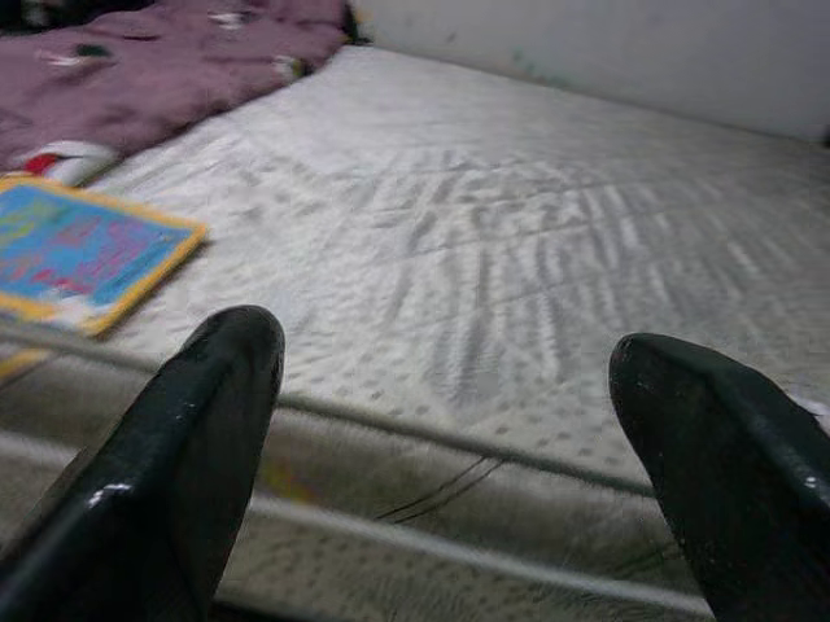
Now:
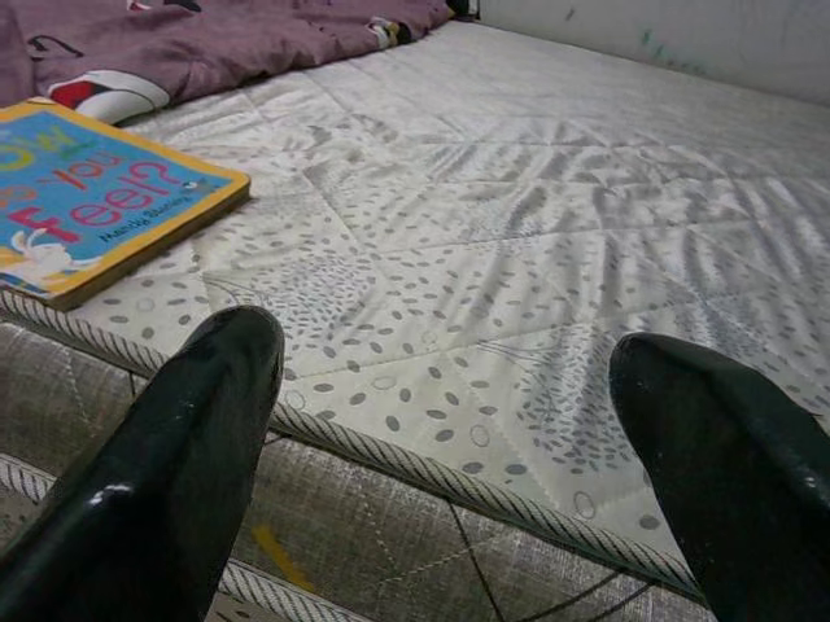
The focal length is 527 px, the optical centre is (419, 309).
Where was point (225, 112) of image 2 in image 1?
[167, 164]
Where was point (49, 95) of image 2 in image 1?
[21, 167]
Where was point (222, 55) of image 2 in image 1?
[153, 112]
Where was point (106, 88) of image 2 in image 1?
[68, 156]
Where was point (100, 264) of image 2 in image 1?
[118, 308]
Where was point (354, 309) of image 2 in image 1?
[303, 321]
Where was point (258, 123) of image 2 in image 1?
[198, 173]
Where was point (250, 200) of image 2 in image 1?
[208, 244]
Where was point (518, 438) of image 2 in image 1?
[423, 391]
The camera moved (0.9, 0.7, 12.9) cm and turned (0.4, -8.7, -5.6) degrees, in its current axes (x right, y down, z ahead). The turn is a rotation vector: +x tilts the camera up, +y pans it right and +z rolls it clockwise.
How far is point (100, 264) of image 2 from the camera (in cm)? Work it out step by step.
Match in image 1: (118, 308)
Lens distortion: small
Without the rotation = (118, 308) rotated by (-0.4, 8.7, 5.6) degrees = (217, 288)
Shift in x = 217 - 100 = 117 px
Pixels from centre = 217 - 419 = -202 px
Depth = (focal length * move right - pixels from centre * move ahead) / shift = (527 * 0.9 - (-202) * 12.9) / 117 = (474.3 - (-2605.8)) / 117 = 3080.1 / 117 = 26.3 cm
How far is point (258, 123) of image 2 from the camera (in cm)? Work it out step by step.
Match in image 1: (198, 173)
Lens distortion: small
Without the rotation = (198, 173) rotated by (-0.4, 8.7, 5.6) degrees = (300, 167)
Shift in y = 167 - 123 = 44 px
Pixels from centre = 167 - 309 = -142 px
Depth = (focal length * move down - pixels from centre * move ahead) / shift = (527 * 0.7 - (-142) * 12.9) / 44 = (368.9 - (-1831.8)) / 44 = 2200.7 / 44 = 50.0 cm
